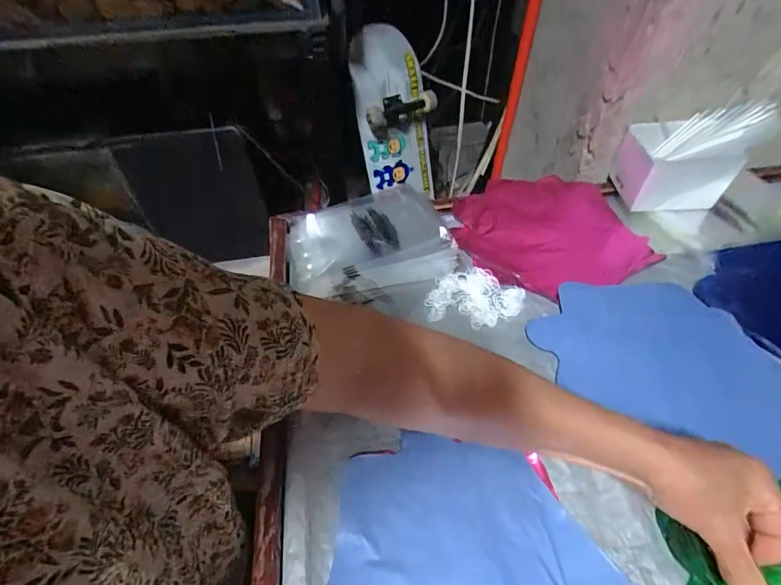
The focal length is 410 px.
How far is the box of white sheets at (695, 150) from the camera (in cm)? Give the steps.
Edges: (613, 158), (780, 126)
True size ~ 23.9 cm
Apparent size = sqrt((780 - 613)**2 + (158 - 126)**2) = 170 px
Distance = focal length * true size / apparent size = 410 * 23.9 / 170 = 57.6 cm
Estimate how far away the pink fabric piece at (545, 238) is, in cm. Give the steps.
Edges: (453, 207), (663, 257)
True size ~ 30.4 cm
Apparent size = sqrt((663 - 453)**2 + (257 - 207)**2) = 216 px
Distance = focal length * true size / apparent size = 410 * 30.4 / 216 = 57.7 cm
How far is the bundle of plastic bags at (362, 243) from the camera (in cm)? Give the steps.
Edges: (289, 275), (447, 230)
True size ~ 21.6 cm
Apparent size = sqrt((447 - 289)**2 + (275 - 230)**2) = 164 px
Distance = focal length * true size / apparent size = 410 * 21.6 / 164 = 54.0 cm
